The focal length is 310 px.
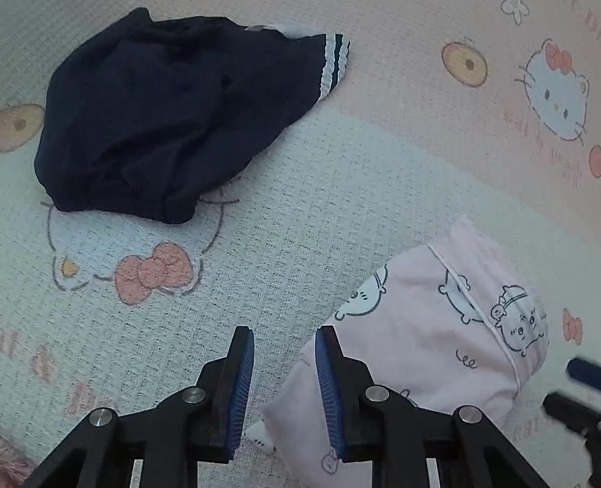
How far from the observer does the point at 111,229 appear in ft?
0.517

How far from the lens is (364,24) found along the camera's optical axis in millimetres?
274

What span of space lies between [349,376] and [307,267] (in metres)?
0.099

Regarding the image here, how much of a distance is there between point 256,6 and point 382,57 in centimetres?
14.5

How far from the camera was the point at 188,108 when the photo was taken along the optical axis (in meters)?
0.167

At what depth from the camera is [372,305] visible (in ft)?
0.508

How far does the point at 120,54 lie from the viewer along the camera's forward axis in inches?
6.92

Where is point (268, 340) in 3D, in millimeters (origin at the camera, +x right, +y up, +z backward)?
(-16, -50, -156)

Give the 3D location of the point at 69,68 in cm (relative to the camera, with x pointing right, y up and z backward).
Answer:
(-17.4, 13.9, -16.1)

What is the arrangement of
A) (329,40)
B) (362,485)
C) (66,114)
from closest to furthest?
(362,485) → (66,114) → (329,40)

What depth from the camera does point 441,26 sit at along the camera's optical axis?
26.8cm

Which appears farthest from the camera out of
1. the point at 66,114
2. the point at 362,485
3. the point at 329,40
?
the point at 329,40

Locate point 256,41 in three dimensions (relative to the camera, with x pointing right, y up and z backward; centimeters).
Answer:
(-3.7, 18.4, -23.6)

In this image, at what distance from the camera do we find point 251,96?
0.649 feet

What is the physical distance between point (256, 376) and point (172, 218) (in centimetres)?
9.5

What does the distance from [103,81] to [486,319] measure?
0.283 metres

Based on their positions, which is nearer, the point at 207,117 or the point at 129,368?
the point at 129,368

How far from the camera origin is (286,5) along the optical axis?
0.871 ft

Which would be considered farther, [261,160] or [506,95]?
[506,95]

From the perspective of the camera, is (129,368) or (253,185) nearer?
(129,368)

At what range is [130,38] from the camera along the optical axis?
184mm

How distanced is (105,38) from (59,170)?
0.465 feet

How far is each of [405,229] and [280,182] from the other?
0.298 ft
